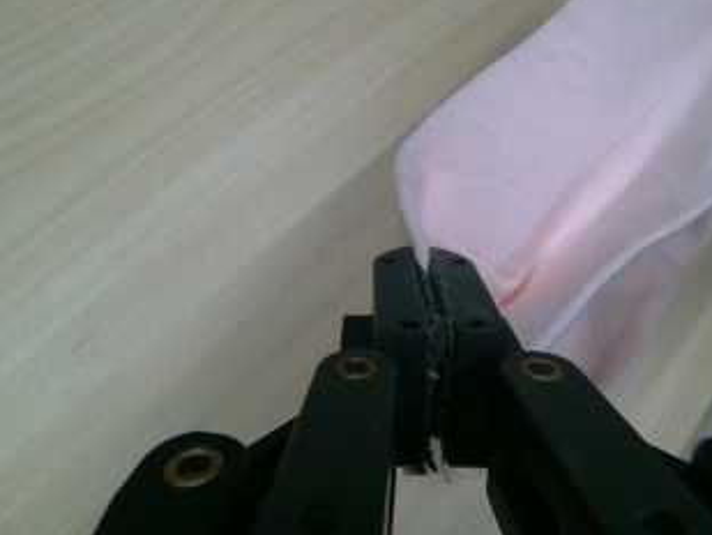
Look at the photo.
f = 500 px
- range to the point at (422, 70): 9.1 inches
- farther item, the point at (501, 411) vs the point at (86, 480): the point at (86, 480)
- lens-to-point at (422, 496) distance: 6.5 inches
